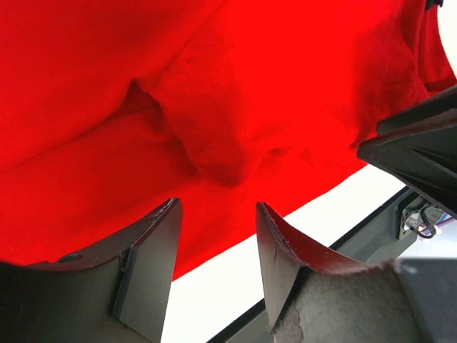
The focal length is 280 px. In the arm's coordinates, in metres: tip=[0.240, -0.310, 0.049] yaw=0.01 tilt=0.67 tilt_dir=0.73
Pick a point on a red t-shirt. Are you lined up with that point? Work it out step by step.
Red t-shirt: at (224, 106)
Spot straight below the gripper: (194, 184)
Offset right in the picture ≈ 0.013 m
Offset up in the picture ≈ 0.048 m
Picture right, in the arm's axes = (cos(yaw), sin(yaw)) = (cos(0.01), sin(0.01)) = (1.000, 0.010)
Picture up, in the arm's axes = (-sin(yaw), cos(yaw)) = (-0.010, 1.000)
Move = offset right · picture right + offset up · picture up = 0.013 · (1.000, 0.010) + 0.048 · (-0.010, 1.000) = (0.013, 0.048) m
Goal = tip + move = (0.240, -0.310) + (0.013, 0.048) = (0.253, -0.262) m
Distance to move = √(0.013² + 0.048²) = 0.050 m
Lined up (within 0.02 m)? 0.050 ≥ 0.02, so no
